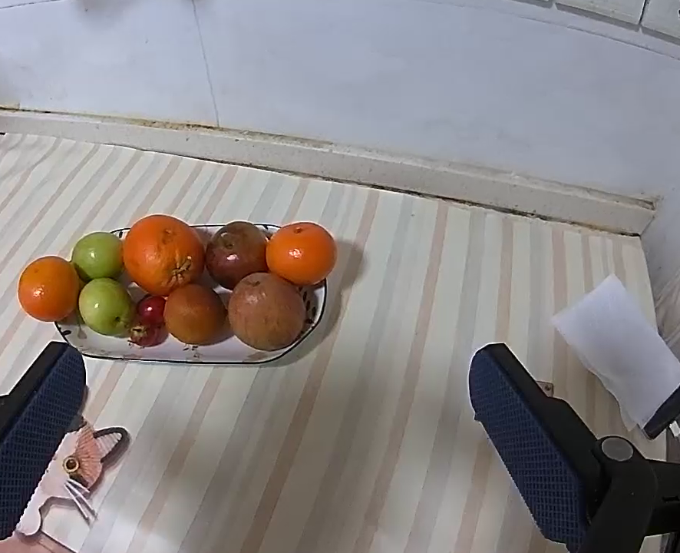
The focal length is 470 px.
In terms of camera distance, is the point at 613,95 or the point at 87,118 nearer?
the point at 613,95

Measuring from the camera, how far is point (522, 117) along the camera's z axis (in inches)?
17.79

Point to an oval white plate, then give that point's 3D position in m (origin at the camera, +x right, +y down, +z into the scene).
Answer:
[315, 306], at (-0.023, 0.027, 0.437)

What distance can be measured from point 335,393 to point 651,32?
1.451 ft

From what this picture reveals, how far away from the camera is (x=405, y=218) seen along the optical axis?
533 mm

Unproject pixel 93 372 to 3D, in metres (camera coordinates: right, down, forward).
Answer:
(-0.235, 0.101, 0.413)

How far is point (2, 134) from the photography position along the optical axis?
0.641 metres

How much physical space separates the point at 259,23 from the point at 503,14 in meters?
0.244

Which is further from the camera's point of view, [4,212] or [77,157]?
[77,157]

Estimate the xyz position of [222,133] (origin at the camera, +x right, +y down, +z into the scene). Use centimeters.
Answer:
(-14.3, -17.6, 55.6)

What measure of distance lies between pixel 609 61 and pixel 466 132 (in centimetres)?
17.8

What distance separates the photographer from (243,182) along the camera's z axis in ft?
1.858

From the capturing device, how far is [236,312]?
15.33 inches

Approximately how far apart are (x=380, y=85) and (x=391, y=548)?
431mm

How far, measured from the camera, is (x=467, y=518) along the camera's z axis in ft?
1.142

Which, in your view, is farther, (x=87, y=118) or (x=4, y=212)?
(x=87, y=118)

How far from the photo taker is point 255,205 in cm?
54.3

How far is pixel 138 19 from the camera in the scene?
44.5 cm
